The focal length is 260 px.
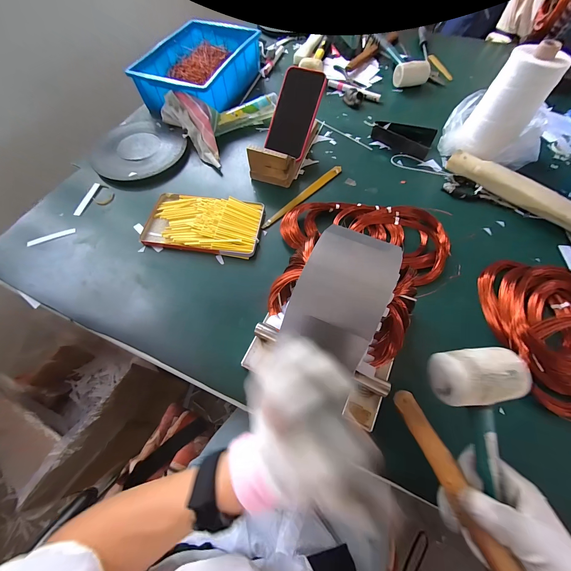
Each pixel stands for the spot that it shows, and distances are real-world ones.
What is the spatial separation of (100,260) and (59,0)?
1.053m

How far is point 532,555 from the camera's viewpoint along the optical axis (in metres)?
0.190

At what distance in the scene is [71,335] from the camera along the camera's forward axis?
862 millimetres

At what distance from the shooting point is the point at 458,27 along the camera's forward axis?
3.418ft

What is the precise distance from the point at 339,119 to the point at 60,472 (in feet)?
3.286

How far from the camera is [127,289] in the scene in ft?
1.372

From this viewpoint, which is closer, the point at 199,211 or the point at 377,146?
the point at 199,211

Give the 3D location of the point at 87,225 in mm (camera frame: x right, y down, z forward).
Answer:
(-365, -111, 483)

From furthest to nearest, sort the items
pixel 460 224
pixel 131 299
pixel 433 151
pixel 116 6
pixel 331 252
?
pixel 116 6
pixel 433 151
pixel 460 224
pixel 131 299
pixel 331 252

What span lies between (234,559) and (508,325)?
1.384 feet

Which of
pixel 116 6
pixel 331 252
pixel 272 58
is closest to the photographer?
pixel 331 252

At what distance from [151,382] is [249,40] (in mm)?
906

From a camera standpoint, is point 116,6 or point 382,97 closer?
point 382,97

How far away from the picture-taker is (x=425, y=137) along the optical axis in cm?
54.7

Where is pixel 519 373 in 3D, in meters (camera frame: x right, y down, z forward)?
(0.205, 0.077, 0.229)

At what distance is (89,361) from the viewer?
0.932 meters

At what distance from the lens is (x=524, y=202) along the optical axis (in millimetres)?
460

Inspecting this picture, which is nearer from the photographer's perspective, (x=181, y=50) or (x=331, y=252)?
(x=331, y=252)

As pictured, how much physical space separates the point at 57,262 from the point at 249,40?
2.126 ft

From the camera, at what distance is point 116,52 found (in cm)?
106.4

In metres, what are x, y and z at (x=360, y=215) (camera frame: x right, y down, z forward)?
(0.129, -0.121, 0.450)

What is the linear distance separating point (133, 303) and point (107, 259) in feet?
0.344

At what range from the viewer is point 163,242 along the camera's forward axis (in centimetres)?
45.7
